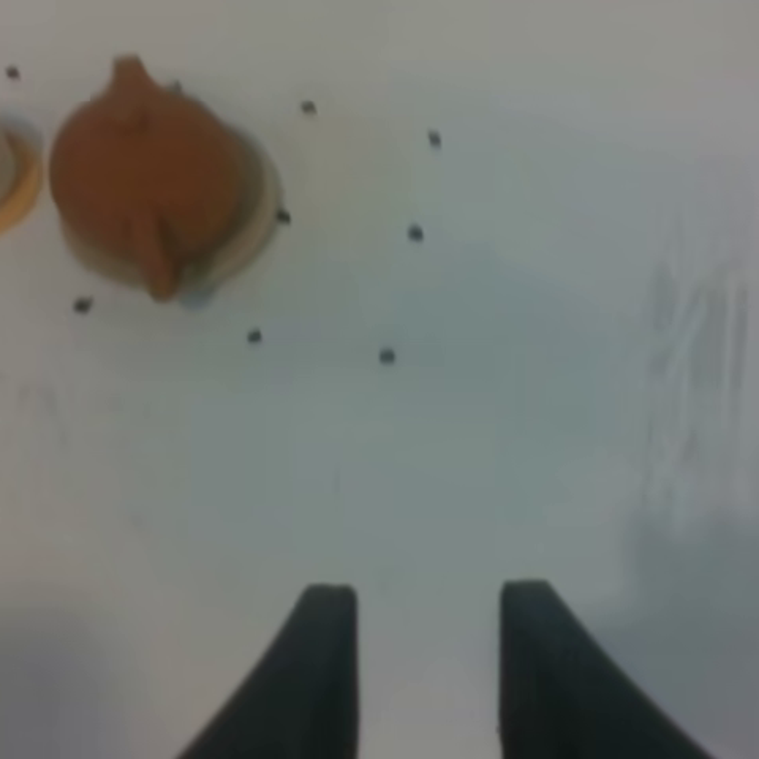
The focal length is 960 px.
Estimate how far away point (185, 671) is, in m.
0.094
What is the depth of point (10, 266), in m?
0.476
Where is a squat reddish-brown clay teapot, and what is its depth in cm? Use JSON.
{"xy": [146, 166], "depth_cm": 44.8}
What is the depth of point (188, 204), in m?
0.455
